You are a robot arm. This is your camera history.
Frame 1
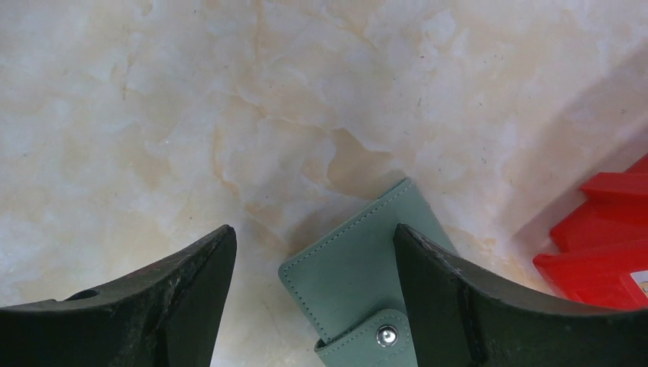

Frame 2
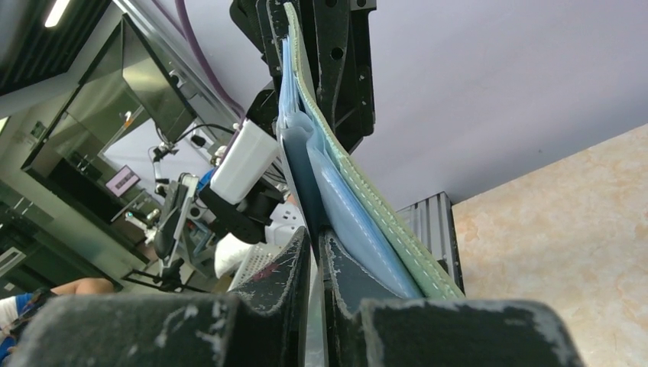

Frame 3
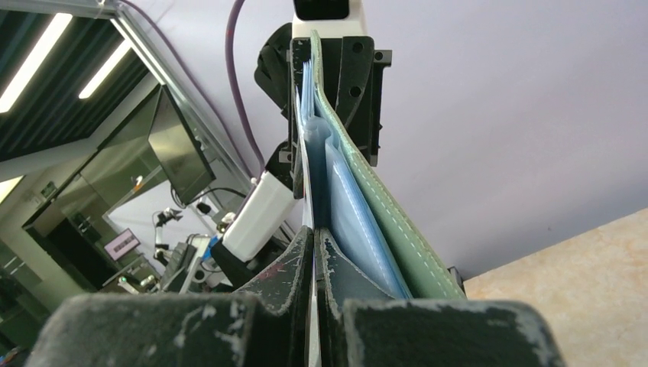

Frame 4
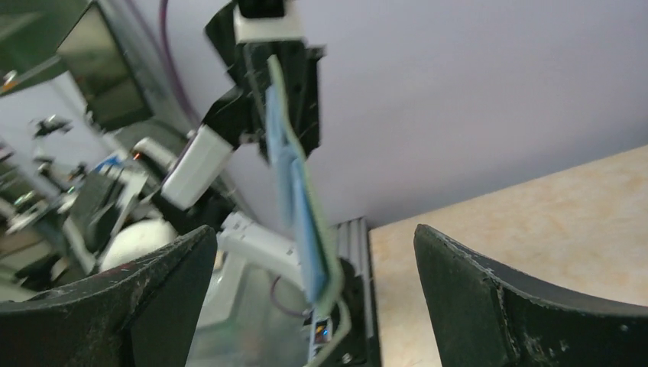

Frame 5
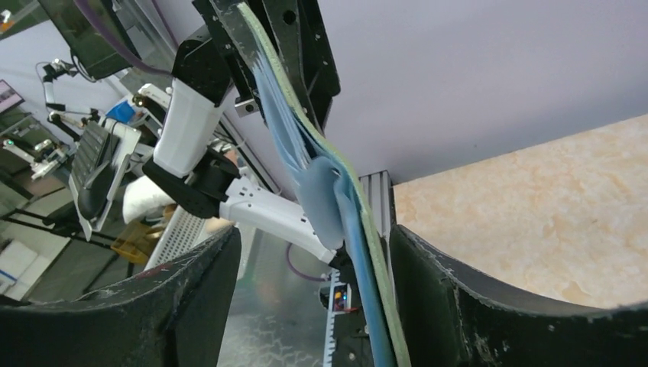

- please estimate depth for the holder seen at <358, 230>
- From where the picture was taken, the holder seen at <358, 230> is about 110 millimetres away.
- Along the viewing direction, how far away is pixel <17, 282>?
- In this image, the depth of pixel <17, 282> is roughly 3261 millimetres.
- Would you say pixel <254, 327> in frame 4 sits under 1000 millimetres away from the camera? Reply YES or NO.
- YES.
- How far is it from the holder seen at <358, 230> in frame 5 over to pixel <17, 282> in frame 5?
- Between the holder seen at <358, 230> in frame 5 and pixel <17, 282> in frame 5, the distance is 4499 millimetres.
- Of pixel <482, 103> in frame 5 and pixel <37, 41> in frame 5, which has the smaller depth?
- Out of pixel <482, 103> in frame 5 and pixel <37, 41> in frame 5, closest to the camera is pixel <482, 103> in frame 5.
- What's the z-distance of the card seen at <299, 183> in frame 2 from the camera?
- The card seen at <299, 183> in frame 2 sits 120 millimetres from the camera.
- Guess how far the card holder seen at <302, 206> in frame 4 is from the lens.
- The image puts the card holder seen at <302, 206> in frame 4 at a depth of 191 millimetres.
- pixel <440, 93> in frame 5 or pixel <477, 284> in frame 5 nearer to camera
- The nearer to the camera, of pixel <440, 93> in frame 5 and pixel <477, 284> in frame 5, is pixel <477, 284> in frame 5.
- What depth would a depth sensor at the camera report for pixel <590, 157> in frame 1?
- The distance between the lens and pixel <590, 157> in frame 1 is 170 millimetres.
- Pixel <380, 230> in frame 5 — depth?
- The z-distance from the camera to pixel <380, 230> in frame 5 is 702 millimetres.
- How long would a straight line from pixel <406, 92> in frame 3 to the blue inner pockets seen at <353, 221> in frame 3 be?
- distance from pixel <406, 92> in frame 3 to the blue inner pockets seen at <353, 221> in frame 3 is roughly 592 millimetres
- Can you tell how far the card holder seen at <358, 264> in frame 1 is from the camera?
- The camera sees the card holder seen at <358, 264> in frame 1 at a depth of 150 millimetres.
